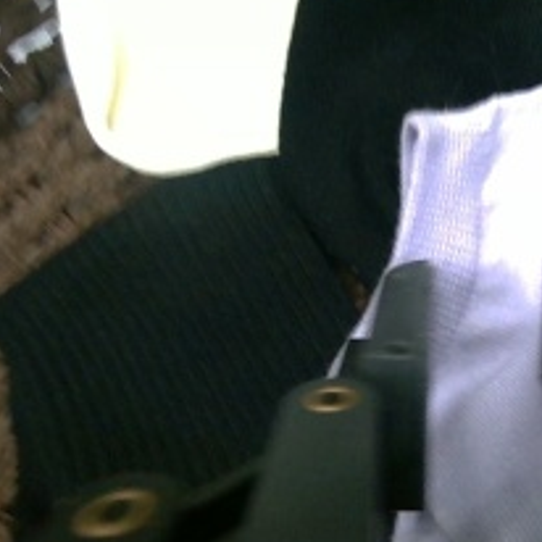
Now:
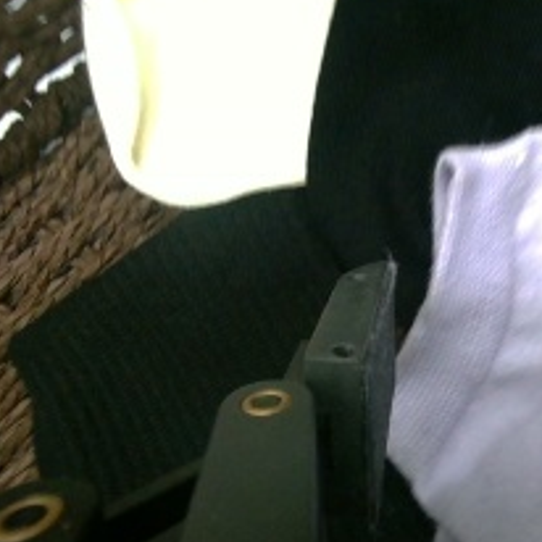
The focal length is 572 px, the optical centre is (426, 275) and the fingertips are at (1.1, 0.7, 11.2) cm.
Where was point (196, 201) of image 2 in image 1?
[171, 170]
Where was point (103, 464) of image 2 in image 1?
[78, 428]
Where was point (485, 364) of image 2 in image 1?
[450, 327]
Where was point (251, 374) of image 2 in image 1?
[225, 341]
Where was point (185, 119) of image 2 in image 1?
[159, 88]
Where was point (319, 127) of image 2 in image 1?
[291, 96]
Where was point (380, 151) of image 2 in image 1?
[350, 119]
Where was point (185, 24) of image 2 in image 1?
out of view
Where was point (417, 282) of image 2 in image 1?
[382, 244]
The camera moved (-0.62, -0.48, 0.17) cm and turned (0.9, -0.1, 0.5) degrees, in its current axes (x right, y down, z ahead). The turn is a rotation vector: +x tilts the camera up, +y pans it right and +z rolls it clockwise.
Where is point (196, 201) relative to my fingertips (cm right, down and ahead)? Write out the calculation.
Same point in image 1: (171, 170)
Lens distortion: small
With the camera's turn undone = (171, 170) rotated by (-0.9, 0.1, -0.5) degrees = (172, 182)
Disparity in x = 172 - 196 = -24 px
Pixels from centre = 172 - 426 = -254 px
Depth = (focal length * move right - pixels from centre * move ahead) / disparity = (572 * (-0.62) - (-254) * 0.17) / (-24) = (-354.64 - (-43.18)) / (-24) = -311.46 / (-24) = 13.0 cm
Right of the camera = (x - centre x) * depth / focal length = (196 - 426) * 13.0 / 572 = -5.2 cm
Down from the camera = (y - centre y) * depth / focal length = (201 - 275) * 13.0 / 572 = -1.7 cm
Offset = (right, down, depth) - fingertips = (-5.2, -1.7, 13.0) - (1.1, 0.7, 11.2) = (-6.3, -2.4, 1.8) cm
Would the fingertips close on that exact spot? no
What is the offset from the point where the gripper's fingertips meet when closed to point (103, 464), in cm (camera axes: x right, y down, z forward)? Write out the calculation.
Same point in image 1: (78, 428)
Lens distortion: small
With the camera's turn undone = (78, 428) rotated by (-0.9, 0.1, -0.5) degrees = (79, 441)
Disparity in x = 79 - 103 = -24 px
Pixels from centre = 79 - 426 = -347 px
Depth = (focal length * move right - pixels from centre * move ahead) / disparity = (572 * (-0.62) - (-347) * 0.17) / (-24) = (-354.64 - (-58.99)) / (-24) = -295.65 / (-24) = 12.3 cm
Right of the camera = (x - centre x) * depth / focal length = (103 - 426) * 12.3 / 572 = -6.9 cm
Down from the camera = (y - centre y) * depth / focal length = (464 - 275) * 12.3 / 572 = 4.1 cm
Offset = (right, down, depth) - fingertips = (-6.9, 4.1, 12.3) - (1.1, 0.7, 11.2) = (-8.0, 3.4, 1.1) cm
Would the fingertips close on that exact spot? no
